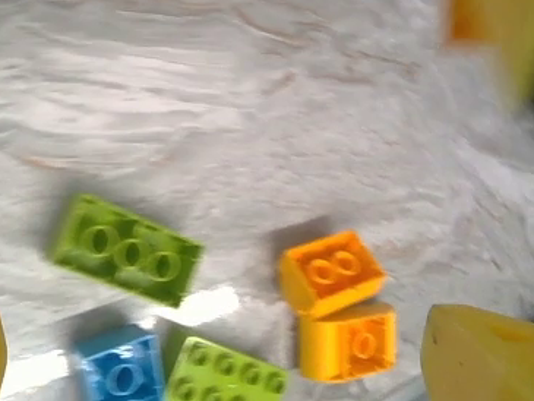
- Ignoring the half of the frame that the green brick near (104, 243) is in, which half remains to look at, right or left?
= right
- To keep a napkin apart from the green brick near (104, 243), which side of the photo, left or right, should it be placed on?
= right
